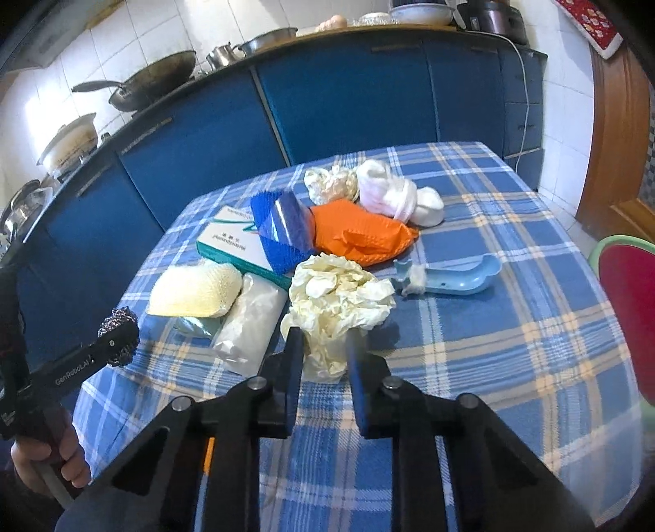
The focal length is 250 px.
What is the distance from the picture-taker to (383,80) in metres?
0.50

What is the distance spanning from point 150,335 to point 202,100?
0.50 meters

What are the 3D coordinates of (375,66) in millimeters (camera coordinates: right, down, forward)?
(128, -516, 470)

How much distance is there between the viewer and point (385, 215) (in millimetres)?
207

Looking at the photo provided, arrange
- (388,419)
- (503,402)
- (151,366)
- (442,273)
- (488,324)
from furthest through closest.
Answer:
(151,366) > (442,273) > (488,324) > (503,402) > (388,419)

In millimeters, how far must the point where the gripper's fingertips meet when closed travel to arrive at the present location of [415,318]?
64

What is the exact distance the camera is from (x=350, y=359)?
99 mm

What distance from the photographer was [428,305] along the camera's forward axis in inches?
6.23

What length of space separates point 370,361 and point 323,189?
0.19 meters

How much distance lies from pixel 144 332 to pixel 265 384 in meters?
0.24

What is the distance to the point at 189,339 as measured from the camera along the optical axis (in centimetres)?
19.9

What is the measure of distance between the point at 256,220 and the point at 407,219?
121 mm

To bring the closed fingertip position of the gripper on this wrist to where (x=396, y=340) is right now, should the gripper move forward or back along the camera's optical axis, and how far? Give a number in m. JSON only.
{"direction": "forward", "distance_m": 0.019}

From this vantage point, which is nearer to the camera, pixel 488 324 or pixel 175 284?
pixel 488 324

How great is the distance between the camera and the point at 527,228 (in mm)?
172

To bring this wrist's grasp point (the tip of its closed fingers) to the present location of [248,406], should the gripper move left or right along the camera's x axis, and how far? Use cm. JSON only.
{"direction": "left", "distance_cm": 2.4}

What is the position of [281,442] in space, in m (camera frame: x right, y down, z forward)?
(-0.025, 0.100, 0.119)

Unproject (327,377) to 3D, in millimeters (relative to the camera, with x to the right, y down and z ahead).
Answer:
(1, 58, 127)

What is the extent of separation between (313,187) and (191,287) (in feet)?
0.50

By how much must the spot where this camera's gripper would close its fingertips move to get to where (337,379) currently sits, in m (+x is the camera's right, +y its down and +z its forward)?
(0.006, 0.025, 0.004)

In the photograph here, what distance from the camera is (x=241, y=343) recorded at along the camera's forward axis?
148 millimetres

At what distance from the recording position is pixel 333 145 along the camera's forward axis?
0.59 metres

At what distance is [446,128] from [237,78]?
2.043 feet

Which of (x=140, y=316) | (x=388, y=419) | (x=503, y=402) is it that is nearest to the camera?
(x=388, y=419)

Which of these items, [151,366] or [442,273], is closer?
[442,273]

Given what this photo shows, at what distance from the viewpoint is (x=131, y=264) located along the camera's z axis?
576mm

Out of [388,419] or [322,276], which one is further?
[322,276]
